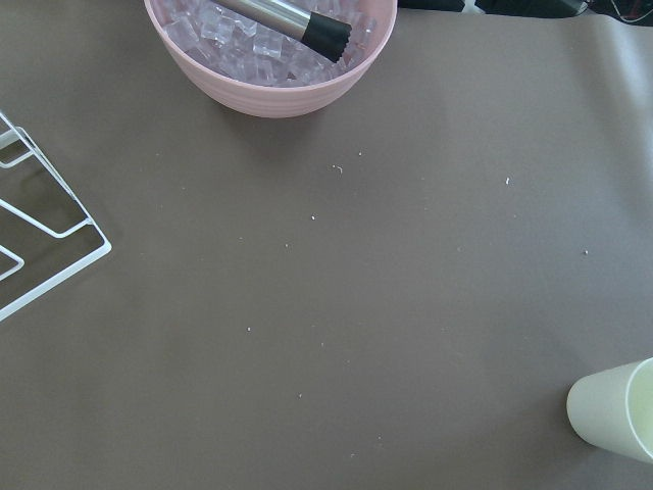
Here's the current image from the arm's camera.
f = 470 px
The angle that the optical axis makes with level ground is 70°.
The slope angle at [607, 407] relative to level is 82°.
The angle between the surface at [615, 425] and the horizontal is 82°.
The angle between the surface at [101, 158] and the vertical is 90°.
